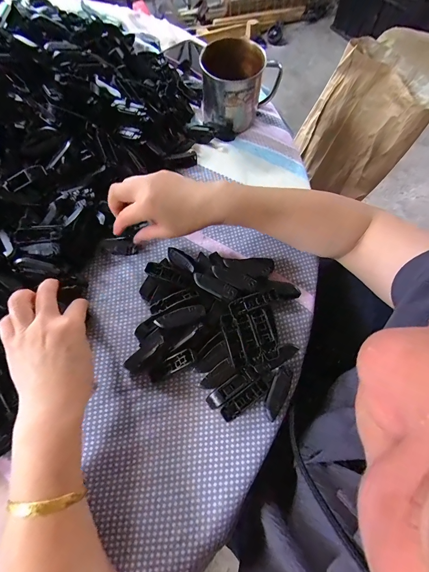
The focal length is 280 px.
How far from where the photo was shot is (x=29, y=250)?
0.32m

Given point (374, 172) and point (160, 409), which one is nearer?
point (160, 409)

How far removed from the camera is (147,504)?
25.9cm

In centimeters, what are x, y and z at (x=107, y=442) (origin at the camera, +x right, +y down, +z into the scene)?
(-10.8, 15.8, 27.9)

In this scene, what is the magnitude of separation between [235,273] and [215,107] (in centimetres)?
29.2

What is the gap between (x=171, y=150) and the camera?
419 mm

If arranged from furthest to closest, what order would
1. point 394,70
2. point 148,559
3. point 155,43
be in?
point 394,70 → point 155,43 → point 148,559

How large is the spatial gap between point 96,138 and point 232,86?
0.654 feet

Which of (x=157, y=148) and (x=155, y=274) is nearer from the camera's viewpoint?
(x=155, y=274)

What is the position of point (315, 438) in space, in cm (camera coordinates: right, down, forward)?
(11.2, 16.8, 30.7)

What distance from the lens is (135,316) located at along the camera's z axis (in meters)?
0.33

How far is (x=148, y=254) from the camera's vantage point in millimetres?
366

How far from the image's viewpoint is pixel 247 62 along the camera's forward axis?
0.42m

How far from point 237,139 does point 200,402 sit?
396 millimetres

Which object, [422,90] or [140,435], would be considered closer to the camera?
[140,435]

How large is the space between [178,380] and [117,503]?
12.1cm

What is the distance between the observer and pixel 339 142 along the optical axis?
0.91 meters

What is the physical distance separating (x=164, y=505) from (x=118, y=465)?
0.06 meters

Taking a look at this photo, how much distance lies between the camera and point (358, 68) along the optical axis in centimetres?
75.0

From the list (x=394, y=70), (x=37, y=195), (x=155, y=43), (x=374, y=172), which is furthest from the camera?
(x=374, y=172)

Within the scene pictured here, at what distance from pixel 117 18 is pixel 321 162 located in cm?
73.6

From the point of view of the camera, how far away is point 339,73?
32.26 inches

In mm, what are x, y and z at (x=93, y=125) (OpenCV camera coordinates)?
(-156, -206, 357)
